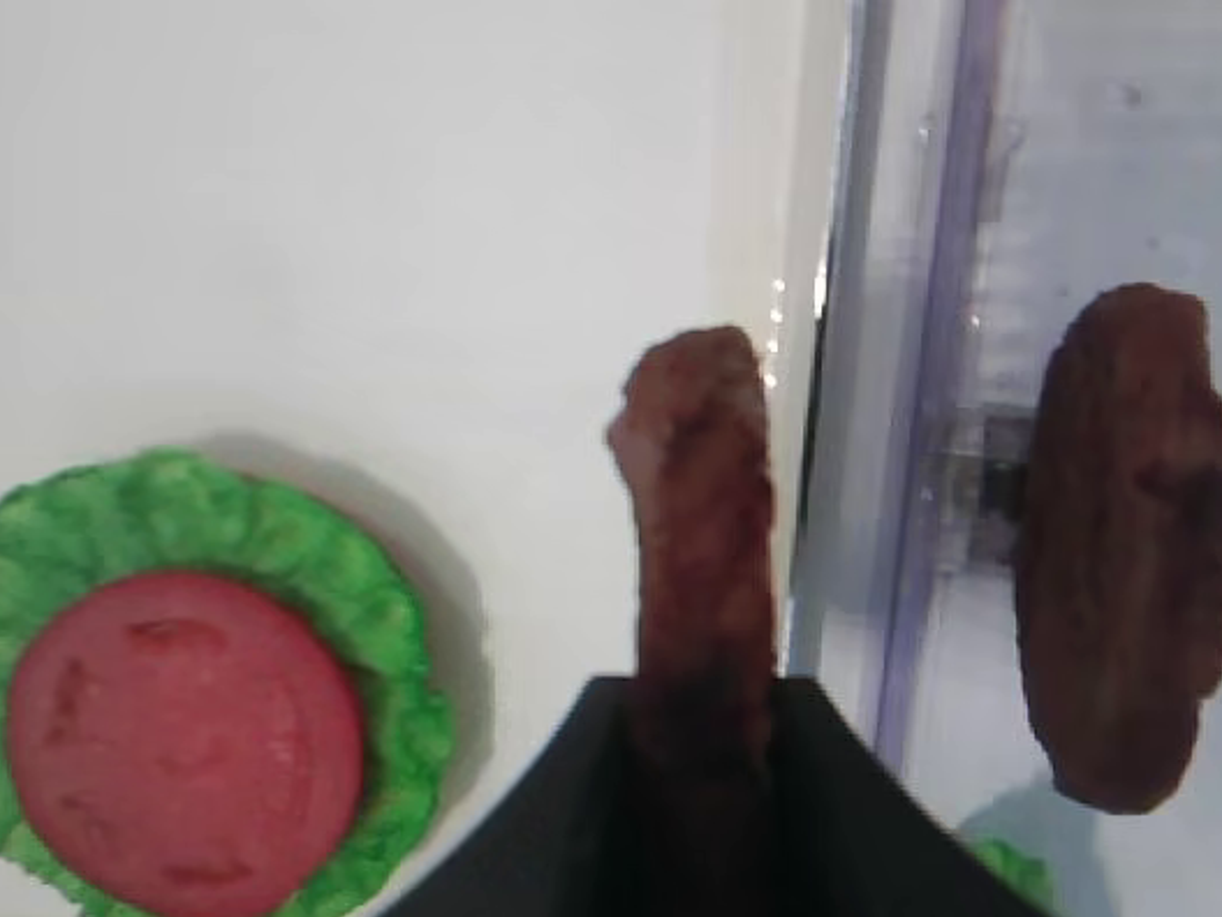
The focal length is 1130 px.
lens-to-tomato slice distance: 251 mm
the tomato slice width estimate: 79 mm
